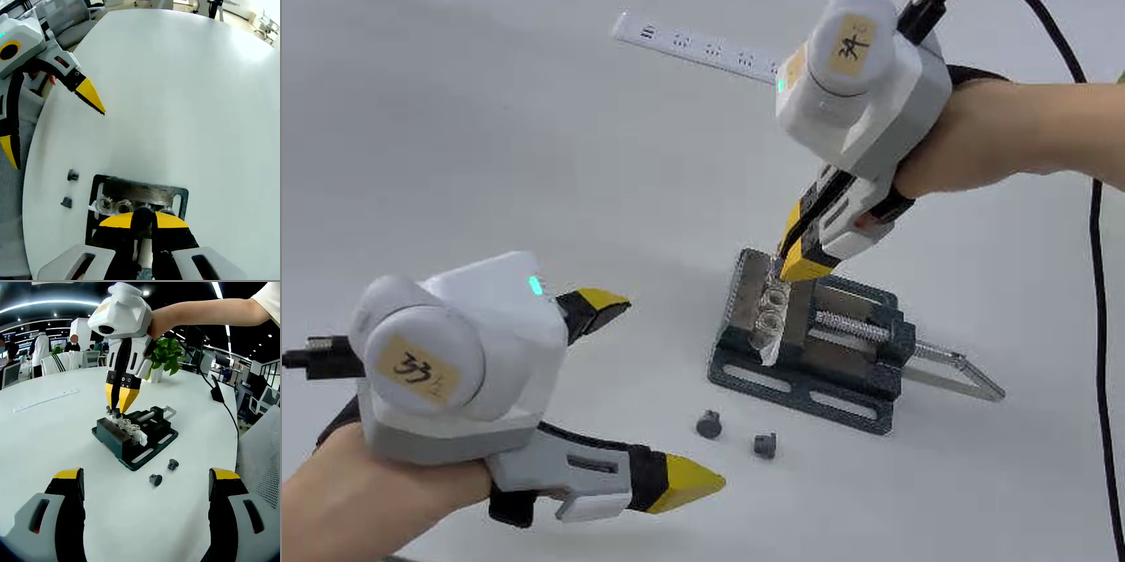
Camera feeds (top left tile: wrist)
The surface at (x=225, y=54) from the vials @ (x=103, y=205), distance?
17.3 inches
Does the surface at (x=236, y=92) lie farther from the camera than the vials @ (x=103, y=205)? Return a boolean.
true
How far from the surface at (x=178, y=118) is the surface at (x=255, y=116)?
7.0 inches
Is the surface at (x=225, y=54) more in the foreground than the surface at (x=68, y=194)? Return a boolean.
false
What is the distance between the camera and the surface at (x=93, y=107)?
6.3 inches
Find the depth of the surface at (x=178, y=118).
8.6 inches
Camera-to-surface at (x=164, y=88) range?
9.4 inches
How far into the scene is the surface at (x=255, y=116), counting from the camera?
8.4 inches
